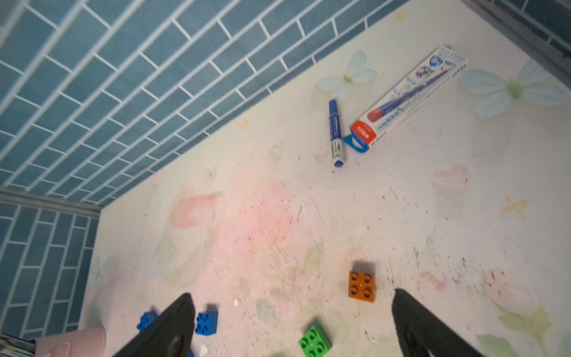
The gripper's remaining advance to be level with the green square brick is 8.8 centimetres.
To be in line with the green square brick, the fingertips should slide 3.6 centimetres to the right.
